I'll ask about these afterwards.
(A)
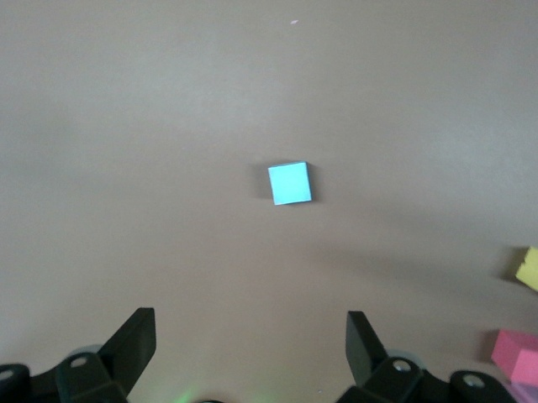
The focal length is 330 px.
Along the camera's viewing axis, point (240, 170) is 58.3 centimeters out.
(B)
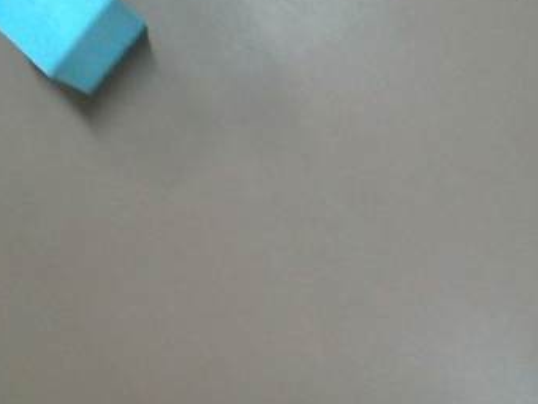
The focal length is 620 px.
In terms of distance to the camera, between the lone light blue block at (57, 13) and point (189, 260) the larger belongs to point (189, 260).
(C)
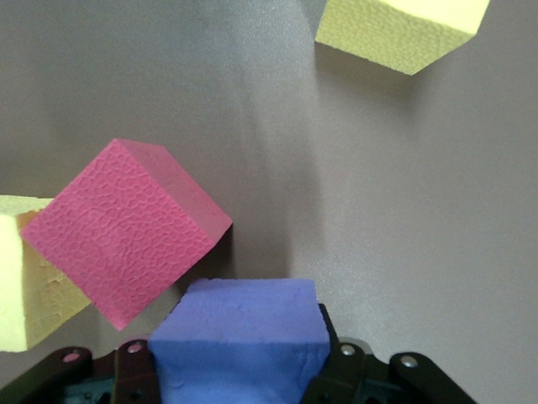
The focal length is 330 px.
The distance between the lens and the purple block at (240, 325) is 11.5 centimeters.
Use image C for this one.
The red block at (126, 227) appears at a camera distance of 13.5 centimeters.
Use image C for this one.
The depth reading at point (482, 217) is 19.5 centimeters.
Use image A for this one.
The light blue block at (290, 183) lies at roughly 51.5 centimeters from the camera.
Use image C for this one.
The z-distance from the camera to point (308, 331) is 11.3 centimeters.
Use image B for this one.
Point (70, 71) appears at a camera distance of 38.3 centimeters.
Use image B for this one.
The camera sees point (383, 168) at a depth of 40.7 centimeters.
